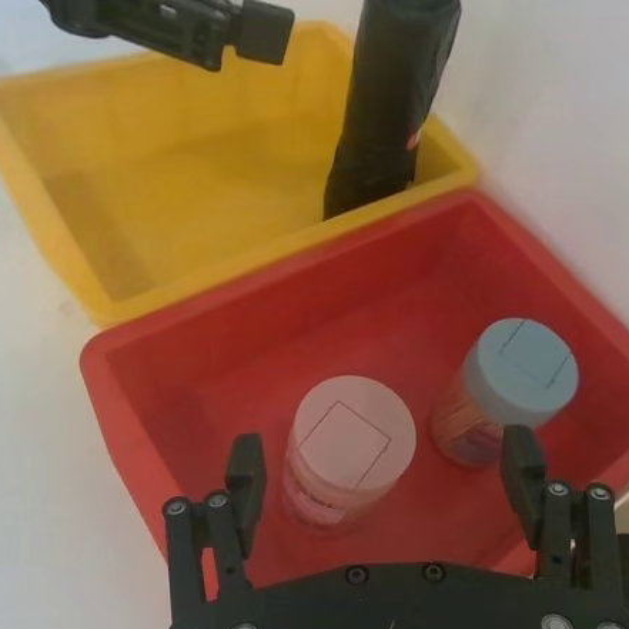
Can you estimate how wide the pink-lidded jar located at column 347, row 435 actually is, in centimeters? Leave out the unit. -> 6.5
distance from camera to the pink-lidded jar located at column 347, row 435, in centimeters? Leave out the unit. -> 21.9
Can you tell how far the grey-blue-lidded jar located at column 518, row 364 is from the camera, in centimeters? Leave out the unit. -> 25.2
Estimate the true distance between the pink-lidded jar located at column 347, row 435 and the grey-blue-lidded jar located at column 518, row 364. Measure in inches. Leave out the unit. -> 3.4
